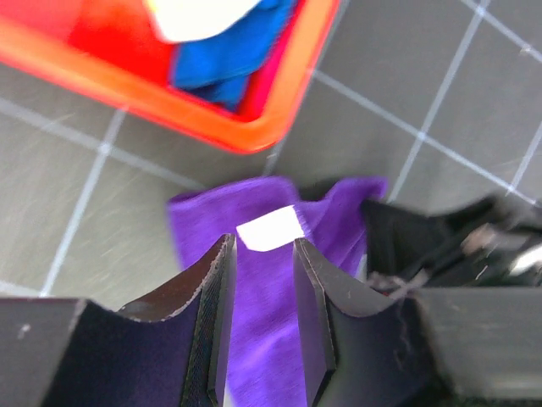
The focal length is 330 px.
Please estimate the real-world length of the white label at pixel x=271, y=228, taking its longest visible dimension.
(A) 6.9 cm
(B) 4.0 cm
(C) 11.8 cm
(D) 20.1 cm
(B) 4.0 cm
Depth to the purple cloth at pixel x=267, y=322, please.
(A) 11.6 cm
(B) 17.0 cm
(C) 25.0 cm
(D) 7.9 cm
(C) 25.0 cm
What's the z-distance of the white label at pixel x=271, y=228 from the camera?
(A) 32.3 cm
(B) 22.0 cm
(B) 22.0 cm
Let me check the distance from the purple cloth at pixel x=267, y=322 to the white label at pixel x=271, y=228.
(A) 16.9 cm
(B) 3.7 cm
(C) 1.7 cm
(D) 7.9 cm
(D) 7.9 cm
